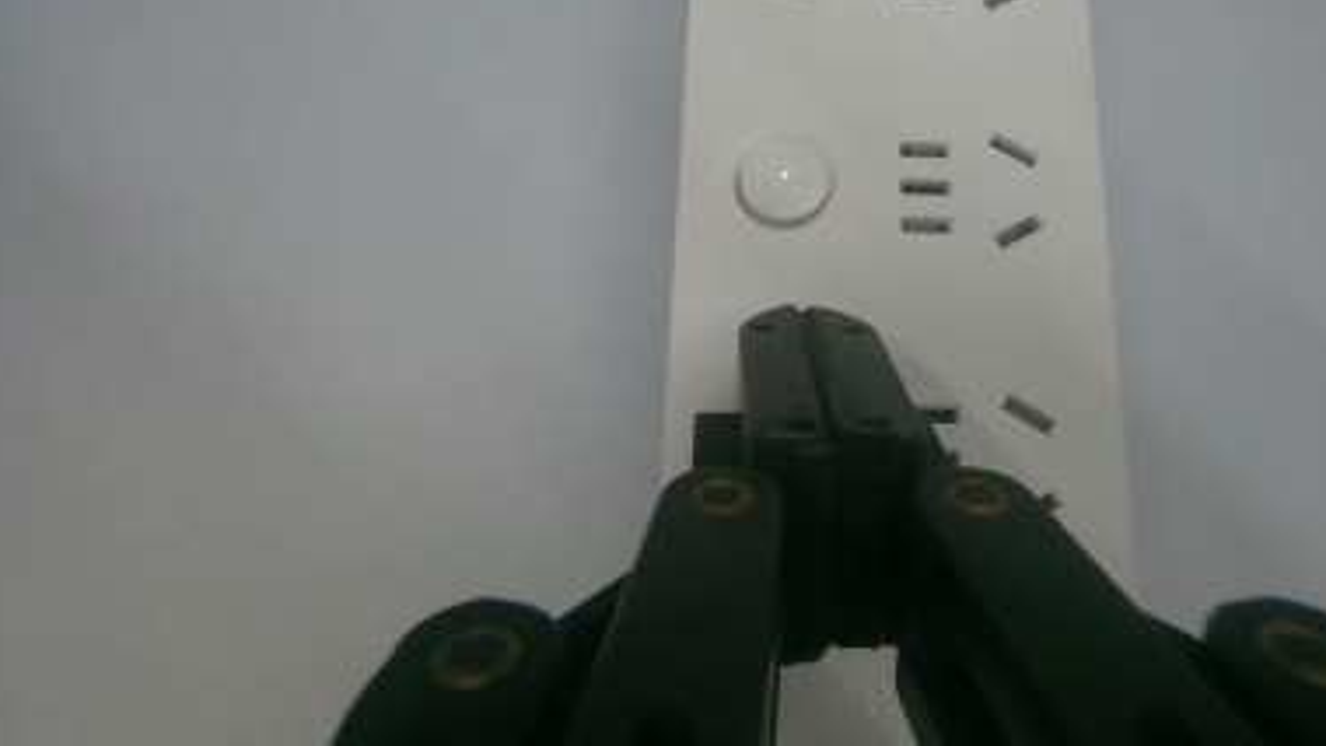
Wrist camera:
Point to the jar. Jar not visible
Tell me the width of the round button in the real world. 1.5 cm
